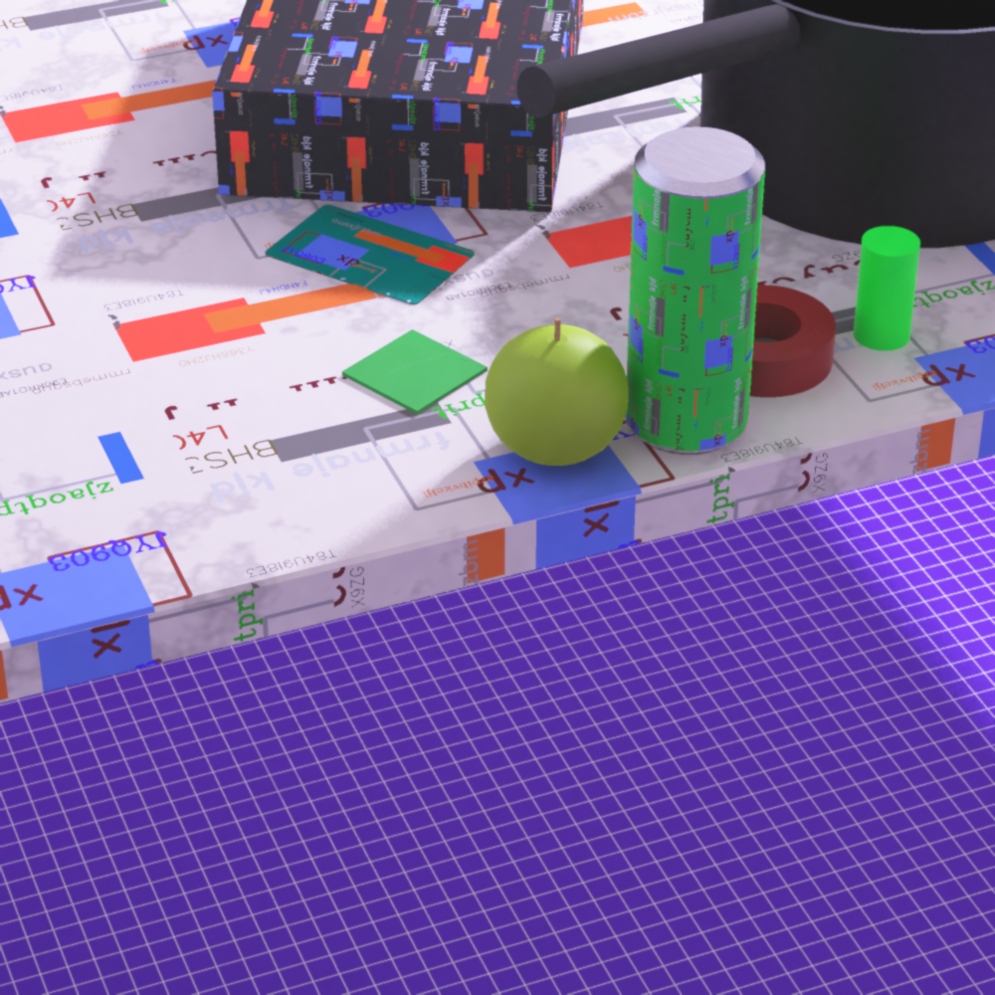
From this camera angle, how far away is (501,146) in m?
1.345

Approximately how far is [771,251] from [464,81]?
6.62 inches

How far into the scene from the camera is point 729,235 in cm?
113.8

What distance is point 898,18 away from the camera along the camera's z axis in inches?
58.18

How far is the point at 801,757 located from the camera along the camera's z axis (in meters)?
2.197

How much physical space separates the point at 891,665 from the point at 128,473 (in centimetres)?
120.0

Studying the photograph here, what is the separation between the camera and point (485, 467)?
119.8cm

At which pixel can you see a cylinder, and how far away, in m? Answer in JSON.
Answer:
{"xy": [886, 288], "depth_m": 1.249}

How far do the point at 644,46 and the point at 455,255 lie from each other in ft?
0.531

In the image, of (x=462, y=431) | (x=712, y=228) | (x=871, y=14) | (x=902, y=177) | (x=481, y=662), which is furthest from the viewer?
(x=481, y=662)

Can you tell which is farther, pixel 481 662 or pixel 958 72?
pixel 481 662

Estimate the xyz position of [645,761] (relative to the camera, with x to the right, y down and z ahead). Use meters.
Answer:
(0.115, 0.205, 2.193)

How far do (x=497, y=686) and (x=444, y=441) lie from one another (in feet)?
3.499

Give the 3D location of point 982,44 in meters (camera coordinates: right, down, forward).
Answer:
(0.219, -0.205, 1.274)

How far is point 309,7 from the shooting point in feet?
4.630

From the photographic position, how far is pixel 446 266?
1.325 meters

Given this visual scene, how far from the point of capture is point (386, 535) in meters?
1.159

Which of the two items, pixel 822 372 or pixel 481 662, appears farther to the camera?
pixel 481 662

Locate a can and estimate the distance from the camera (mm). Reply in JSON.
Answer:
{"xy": [693, 289], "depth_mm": 1150}
